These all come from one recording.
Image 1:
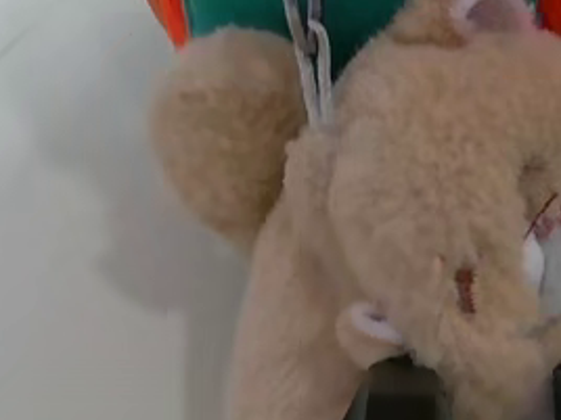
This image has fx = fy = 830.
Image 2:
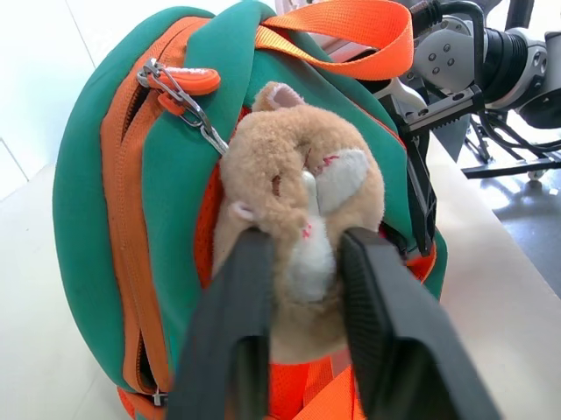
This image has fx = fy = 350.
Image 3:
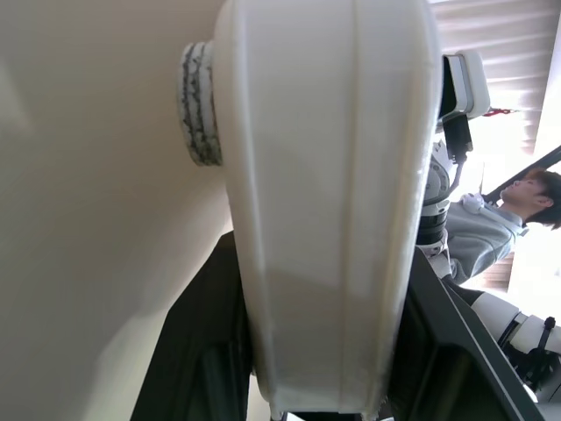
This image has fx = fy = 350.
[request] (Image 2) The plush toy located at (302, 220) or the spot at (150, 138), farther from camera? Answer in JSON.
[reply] {"value": "spot at (150, 138)"}
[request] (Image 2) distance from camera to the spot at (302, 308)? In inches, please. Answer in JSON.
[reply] {"value_in": 3.4}
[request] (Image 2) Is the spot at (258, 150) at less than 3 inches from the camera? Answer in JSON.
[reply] {"value": false}
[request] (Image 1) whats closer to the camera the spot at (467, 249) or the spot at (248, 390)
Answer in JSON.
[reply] {"value": "spot at (467, 249)"}
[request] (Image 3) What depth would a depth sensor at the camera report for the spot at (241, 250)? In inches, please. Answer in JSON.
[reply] {"value_in": 2.3}
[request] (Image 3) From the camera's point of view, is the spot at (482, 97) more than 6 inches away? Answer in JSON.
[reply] {"value": true}
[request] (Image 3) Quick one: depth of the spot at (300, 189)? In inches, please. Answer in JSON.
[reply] {"value_in": 2.2}
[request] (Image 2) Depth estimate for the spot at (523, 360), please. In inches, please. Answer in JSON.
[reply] {"value_in": 10.4}
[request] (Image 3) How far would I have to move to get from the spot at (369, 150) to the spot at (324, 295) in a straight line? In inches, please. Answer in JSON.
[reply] {"value_in": 1.0}
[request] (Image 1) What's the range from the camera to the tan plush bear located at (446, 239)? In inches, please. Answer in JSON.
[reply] {"value_in": 3.4}
